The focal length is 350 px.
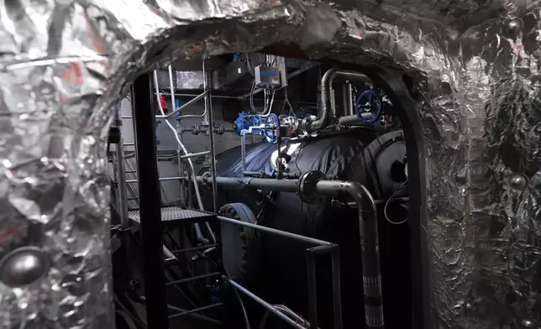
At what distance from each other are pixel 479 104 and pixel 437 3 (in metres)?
0.35

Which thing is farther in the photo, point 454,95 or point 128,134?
point 128,134

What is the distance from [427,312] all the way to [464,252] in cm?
23

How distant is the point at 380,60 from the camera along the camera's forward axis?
3.43 feet

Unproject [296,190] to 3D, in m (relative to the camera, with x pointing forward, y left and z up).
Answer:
(2.05, -0.15, -0.15)

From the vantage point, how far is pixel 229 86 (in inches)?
168

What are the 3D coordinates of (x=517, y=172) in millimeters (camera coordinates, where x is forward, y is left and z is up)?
(1110, -779, -25)

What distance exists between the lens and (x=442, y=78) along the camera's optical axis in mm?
1095

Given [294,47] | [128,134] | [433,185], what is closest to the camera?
[294,47]

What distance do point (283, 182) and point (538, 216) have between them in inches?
53.4

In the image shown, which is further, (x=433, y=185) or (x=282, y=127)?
(x=282, y=127)

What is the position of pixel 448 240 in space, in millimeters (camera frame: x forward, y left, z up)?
(1120, -564, -241)

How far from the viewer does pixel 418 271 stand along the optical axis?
117 cm

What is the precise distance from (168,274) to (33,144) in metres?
2.49

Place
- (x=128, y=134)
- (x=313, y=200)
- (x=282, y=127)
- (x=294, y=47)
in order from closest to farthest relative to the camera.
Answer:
(x=294, y=47) → (x=313, y=200) → (x=282, y=127) → (x=128, y=134)

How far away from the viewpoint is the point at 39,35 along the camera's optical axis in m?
0.57

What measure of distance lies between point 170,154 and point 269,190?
208cm

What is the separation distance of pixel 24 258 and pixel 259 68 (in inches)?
94.7

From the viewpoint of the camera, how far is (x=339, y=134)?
2.41 meters

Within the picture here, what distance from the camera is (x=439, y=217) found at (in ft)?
3.70

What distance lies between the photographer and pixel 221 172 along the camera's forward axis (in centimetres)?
359

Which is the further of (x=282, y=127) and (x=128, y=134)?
(x=128, y=134)

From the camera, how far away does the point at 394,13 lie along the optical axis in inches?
40.0
